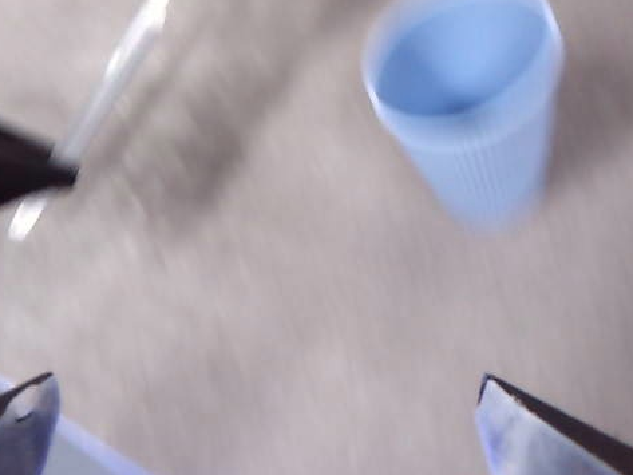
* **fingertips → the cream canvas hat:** Not in the image.
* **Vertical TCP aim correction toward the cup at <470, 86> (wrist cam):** Up.
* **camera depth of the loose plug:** No loose plug in view.
